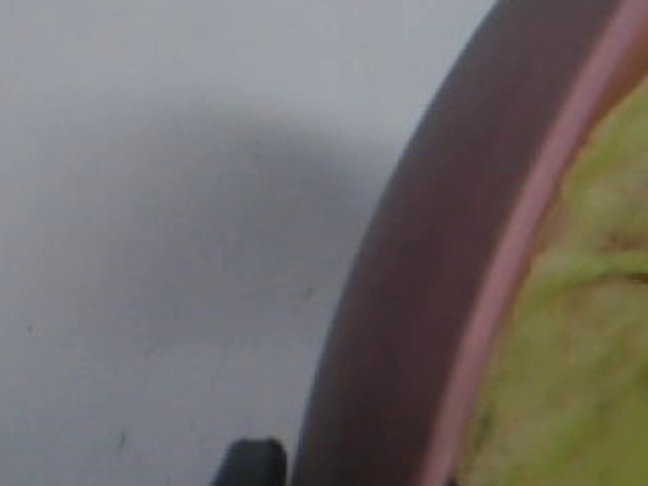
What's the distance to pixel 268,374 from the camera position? 35.0 centimetres or so.
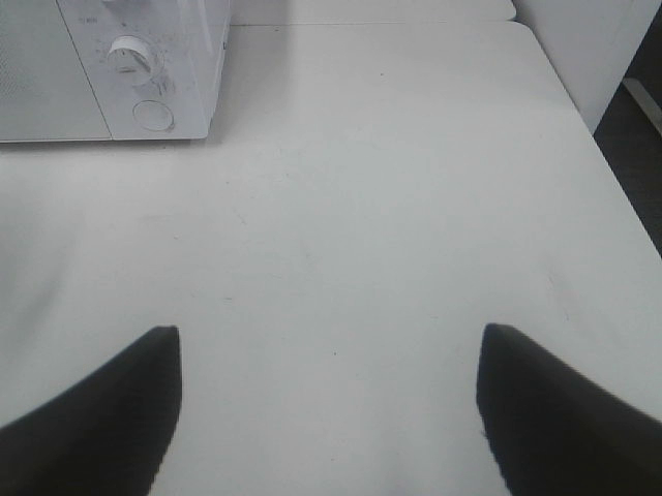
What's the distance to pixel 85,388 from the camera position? 8.8 centimetres or so.
